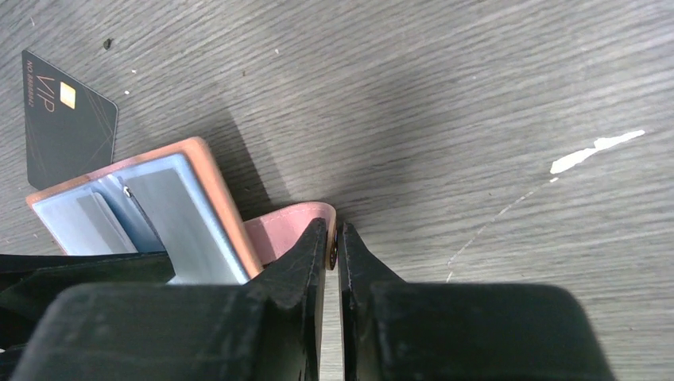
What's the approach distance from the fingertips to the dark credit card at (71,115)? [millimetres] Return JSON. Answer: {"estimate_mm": 55}
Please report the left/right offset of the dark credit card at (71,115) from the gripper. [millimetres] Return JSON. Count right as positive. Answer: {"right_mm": -131}
